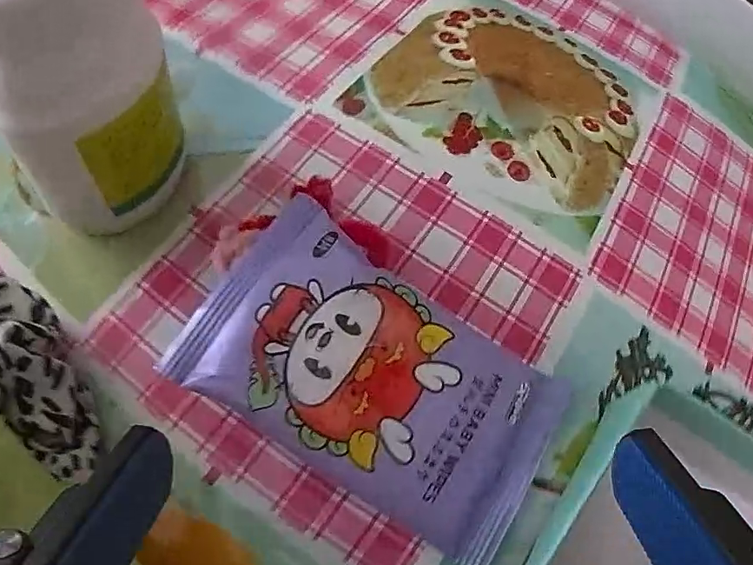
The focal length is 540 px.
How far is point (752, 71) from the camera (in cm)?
27.2
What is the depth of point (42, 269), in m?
0.162
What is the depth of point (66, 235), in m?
0.169
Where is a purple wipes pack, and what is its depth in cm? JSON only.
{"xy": [379, 387], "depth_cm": 13.6}
